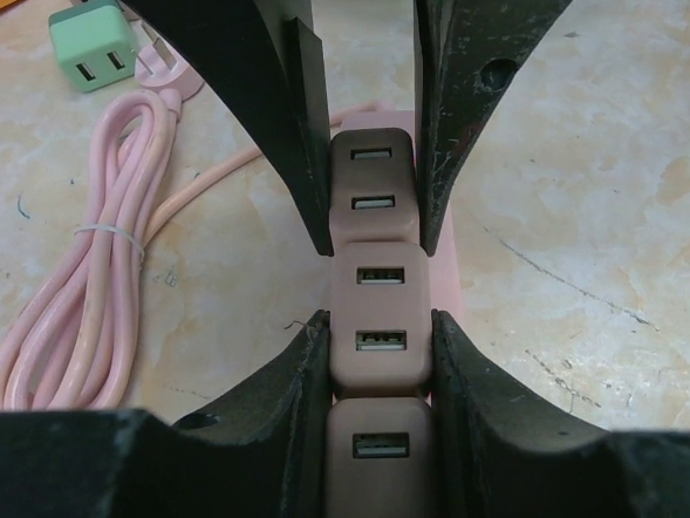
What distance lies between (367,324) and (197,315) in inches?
4.76

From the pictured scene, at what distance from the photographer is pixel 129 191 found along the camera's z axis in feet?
0.830

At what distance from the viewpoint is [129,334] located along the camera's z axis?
8.68 inches

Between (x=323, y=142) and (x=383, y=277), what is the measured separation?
0.042 m

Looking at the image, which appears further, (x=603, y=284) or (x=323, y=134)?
(x=603, y=284)

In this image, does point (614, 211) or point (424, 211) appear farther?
point (614, 211)

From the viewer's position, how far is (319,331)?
0.128 meters

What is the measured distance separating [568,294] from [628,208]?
0.170ft

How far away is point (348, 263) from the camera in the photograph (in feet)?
0.434

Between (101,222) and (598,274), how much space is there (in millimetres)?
226

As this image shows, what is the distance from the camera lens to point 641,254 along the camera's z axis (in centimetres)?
20.1

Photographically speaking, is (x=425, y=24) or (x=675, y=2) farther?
(x=675, y=2)

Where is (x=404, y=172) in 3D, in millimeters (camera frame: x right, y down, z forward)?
(17, -25, 146)

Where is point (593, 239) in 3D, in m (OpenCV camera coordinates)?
(0.106, -0.008, 0.208)

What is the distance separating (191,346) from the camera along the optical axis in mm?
216

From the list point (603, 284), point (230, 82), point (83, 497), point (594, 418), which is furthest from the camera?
point (603, 284)

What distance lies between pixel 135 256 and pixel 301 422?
174 mm

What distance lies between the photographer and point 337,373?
0.120 meters

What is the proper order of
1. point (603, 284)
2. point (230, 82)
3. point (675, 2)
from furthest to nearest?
1. point (675, 2)
2. point (603, 284)
3. point (230, 82)

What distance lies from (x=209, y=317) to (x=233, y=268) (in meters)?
0.024

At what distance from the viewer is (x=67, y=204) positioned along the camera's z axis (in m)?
0.268

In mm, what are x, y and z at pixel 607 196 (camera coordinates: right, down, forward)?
(117, -28, 217)

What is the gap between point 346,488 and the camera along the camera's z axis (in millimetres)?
107
